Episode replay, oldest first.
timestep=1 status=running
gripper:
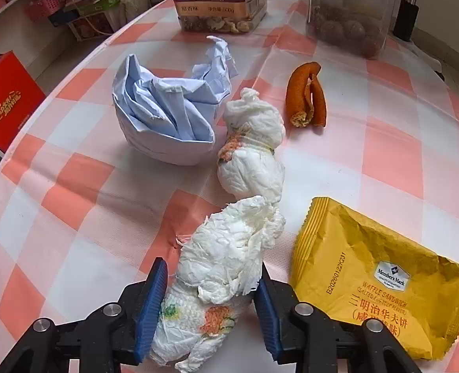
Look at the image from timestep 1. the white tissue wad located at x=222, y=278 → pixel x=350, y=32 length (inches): 10.6
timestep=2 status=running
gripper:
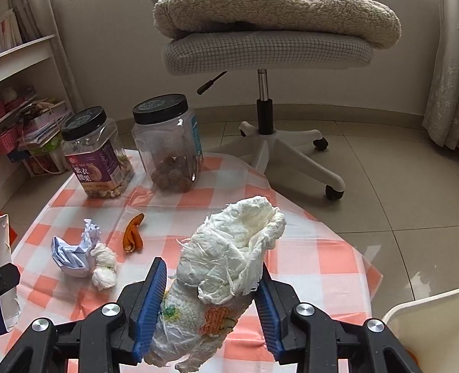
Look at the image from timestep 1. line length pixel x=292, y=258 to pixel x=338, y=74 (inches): 6.8
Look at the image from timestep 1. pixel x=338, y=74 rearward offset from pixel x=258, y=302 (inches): 3.8
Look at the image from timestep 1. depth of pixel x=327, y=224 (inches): 4.9
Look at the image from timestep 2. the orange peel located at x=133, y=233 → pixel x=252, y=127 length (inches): 29.1
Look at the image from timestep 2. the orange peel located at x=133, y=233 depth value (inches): 13.4
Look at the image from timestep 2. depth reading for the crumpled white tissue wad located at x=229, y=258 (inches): 3.6
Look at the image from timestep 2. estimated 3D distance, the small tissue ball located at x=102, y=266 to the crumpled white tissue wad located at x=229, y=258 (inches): 10.7
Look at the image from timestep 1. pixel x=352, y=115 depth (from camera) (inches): 6.7
